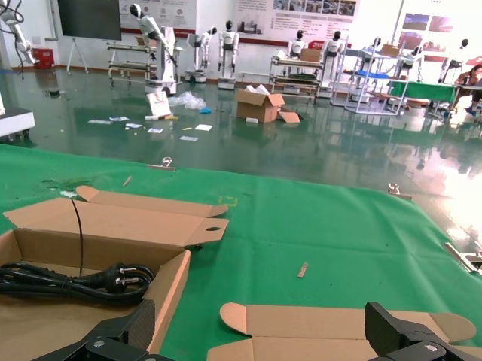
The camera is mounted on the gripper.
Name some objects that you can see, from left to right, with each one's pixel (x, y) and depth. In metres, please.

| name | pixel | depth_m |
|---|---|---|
| white humanoid robot | [12, 120] | 2.582 |
| red box | [44, 57] | 5.939 |
| black display screen | [89, 19] | 5.771 |
| black power cable | [120, 284] | 0.350 |
| open cardboard box | [153, 233] | 0.428 |
| white humanoid robot | [164, 80] | 5.291 |
| clear plastic bag | [187, 99] | 4.901 |
| white humanoid robot | [197, 42] | 5.874 |
| white paper sheet | [201, 127] | 3.835 |
| white humanoid robot | [229, 39] | 5.691 |
| open cardboard box | [258, 104] | 4.163 |
| open cardboard box | [282, 333] | 0.337 |
| green table | [284, 241] | 0.512 |
| white humanoid robot | [295, 47] | 5.629 |
| metal cart | [309, 88] | 5.725 |
| white humanoid robot | [331, 49] | 5.412 |
| green table | [436, 92] | 4.868 |
| white humanoid robot | [452, 67] | 5.005 |

